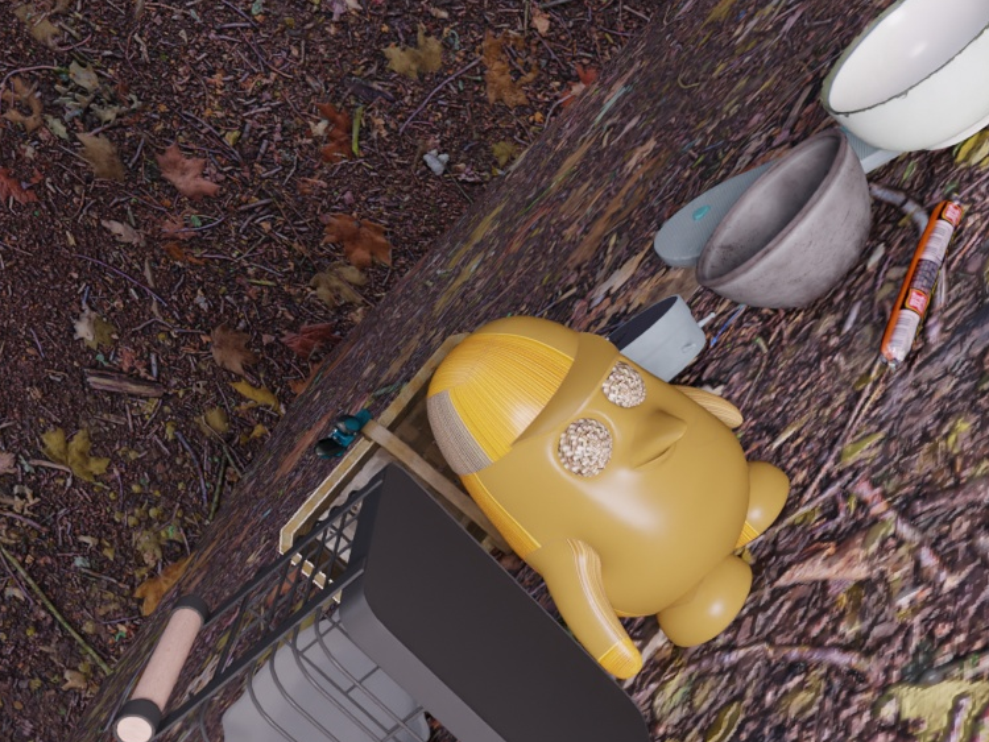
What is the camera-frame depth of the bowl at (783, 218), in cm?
87.6
